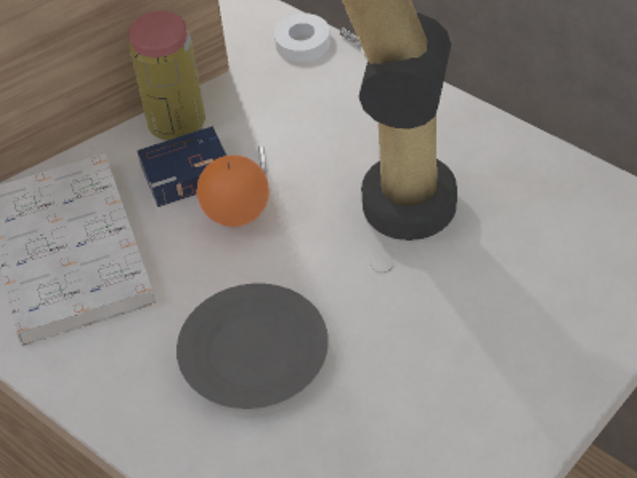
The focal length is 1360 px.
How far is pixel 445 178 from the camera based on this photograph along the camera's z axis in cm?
143.6

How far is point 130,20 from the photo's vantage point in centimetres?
148.0

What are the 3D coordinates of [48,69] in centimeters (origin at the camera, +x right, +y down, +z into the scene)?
(-29.2, -18.3, 146.0)

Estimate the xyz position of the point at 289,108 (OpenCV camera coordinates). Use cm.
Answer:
(-3.3, -15.1, 157.0)

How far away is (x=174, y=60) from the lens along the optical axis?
145.2 cm

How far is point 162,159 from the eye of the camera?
1.494 m

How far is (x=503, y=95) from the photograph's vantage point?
6.139 feet

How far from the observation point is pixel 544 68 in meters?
1.778

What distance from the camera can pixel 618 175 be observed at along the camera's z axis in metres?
1.469

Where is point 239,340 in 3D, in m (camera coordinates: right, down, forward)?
(-0.078, 0.101, 1.359)

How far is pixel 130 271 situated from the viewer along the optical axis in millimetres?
1400

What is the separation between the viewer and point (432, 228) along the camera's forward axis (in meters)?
1.420
